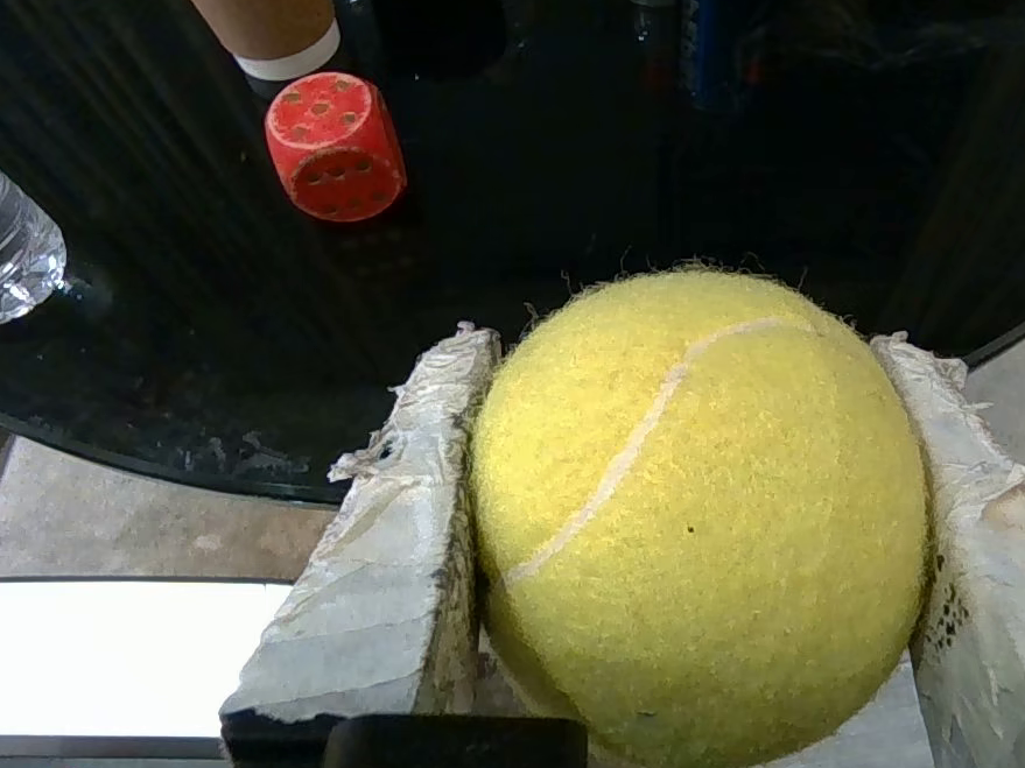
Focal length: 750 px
Would you say the red die is wider than 1 in?
yep

What's the camera depth reading for the black round counter? Report lengths in inches.
approx. 13.9 in

How far off is the red die from whoever took this picture? Report lengths in inches.
approx. 12.5 in

